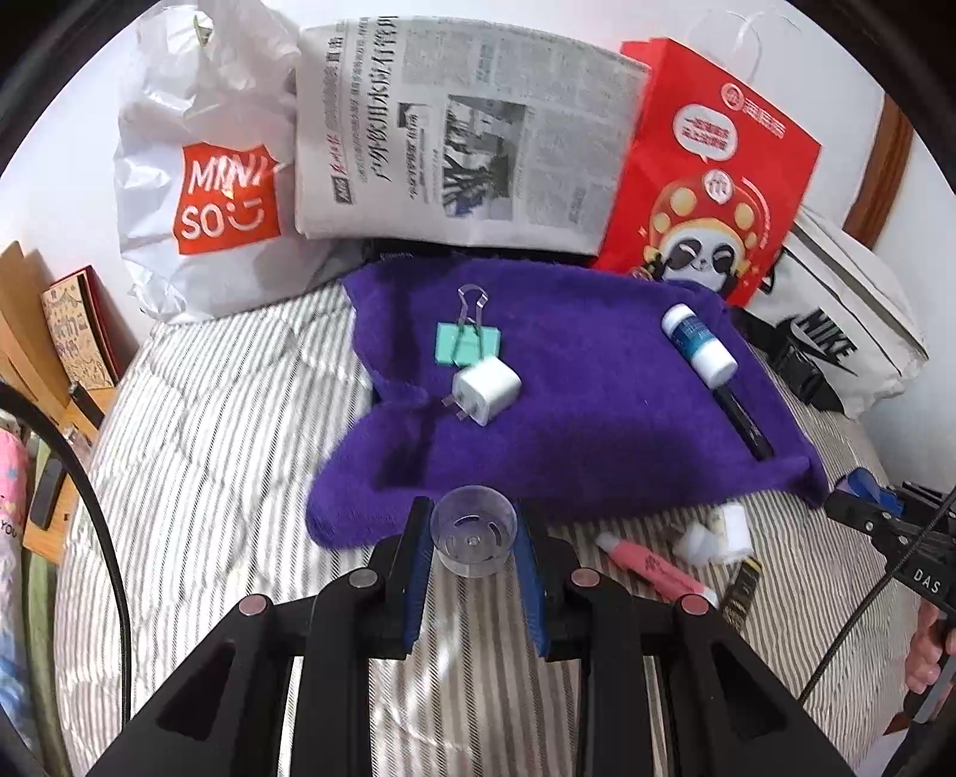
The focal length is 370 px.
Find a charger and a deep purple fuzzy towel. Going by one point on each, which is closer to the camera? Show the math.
Charger: at (486, 387), depth ≈ 20.9 cm
Deep purple fuzzy towel: at (612, 427), depth ≈ 23.4 cm
Comparison: 20.9 < 23.4
Answer: charger
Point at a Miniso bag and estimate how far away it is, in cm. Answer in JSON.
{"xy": [210, 244], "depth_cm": 18.9}
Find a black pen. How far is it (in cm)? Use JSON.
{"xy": [751, 435], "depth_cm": 23.6}
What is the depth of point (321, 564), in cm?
16.5
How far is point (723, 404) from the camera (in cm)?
25.9
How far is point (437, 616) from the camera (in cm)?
15.7
